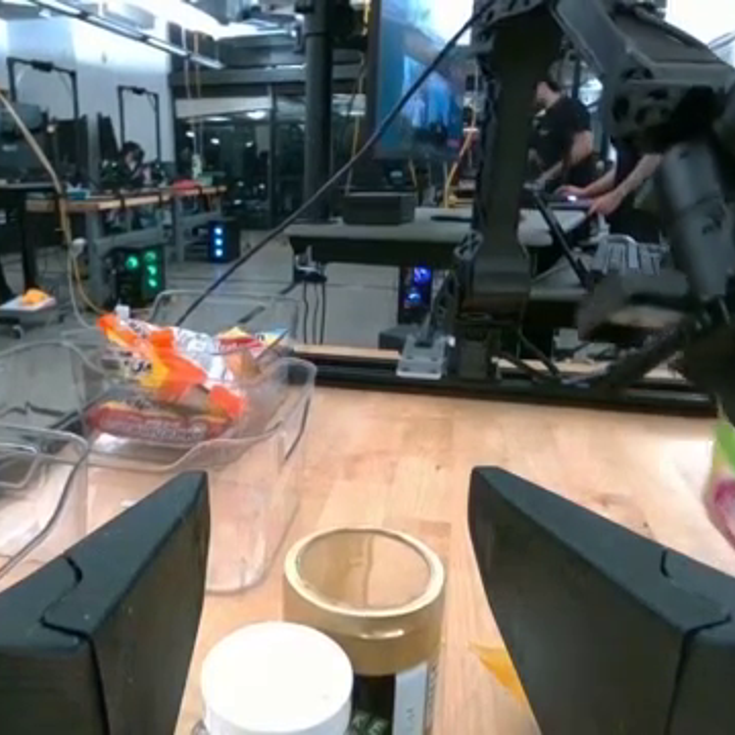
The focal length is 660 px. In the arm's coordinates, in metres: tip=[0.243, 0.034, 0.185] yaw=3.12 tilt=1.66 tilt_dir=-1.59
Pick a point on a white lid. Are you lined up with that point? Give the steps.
White lid: at (278, 672)
Going straight down, the gripper lands: below the picture
Error right in the picture ≈ -0.008 m
Error up in the picture ≈ 0.061 m
Picture right, in the arm's axes = (cos(yaw), sin(yaw)) = (cos(3.12), sin(3.12)) = (-1.000, 0.022)
Picture up, in the arm's axes = (-sin(yaw), cos(yaw)) = (-0.022, -1.000)
Move = error right × picture right + error up × picture up = -0.008 × (-1.000, 0.022) + 0.061 × (-0.022, -1.000) = (0.007, -0.061) m
Target = tip + move = (0.243, 0.034) + (0.007, -0.061) = (0.250, -0.027) m
Length of the move = √(0.007² + (-0.061)²) = 0.061 m
Lined up (within 0.02 m)? 0.061 ≥ 0.02, so no
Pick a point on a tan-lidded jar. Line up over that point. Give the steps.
Tan-lidded jar: at (364, 572)
Going straight down, the gripper lands: below the picture
Error right in the picture ≈ 0.024 m
Error up in the picture ≈ 0.123 m
Picture right, in the arm's axes = (cos(yaw), sin(yaw)) = (cos(3.12), sin(3.12)) = (-1.000, 0.022)
Picture up, in the arm's axes = (-sin(yaw), cos(yaw)) = (-0.022, -1.000)
Move = error right × picture right + error up × picture up = 0.024 × (-1.000, 0.022) + 0.123 × (-0.022, -1.000) = (-0.027, -0.122) m
Target = tip + move = (0.243, 0.034) + (-0.027, -0.122) = (0.216, -0.088) m
Length of the move = √((-0.027)² + (-0.122)²) = 0.125 m
Lined up before the move (within 0.02 m)? 0.125 ≥ 0.02, so no
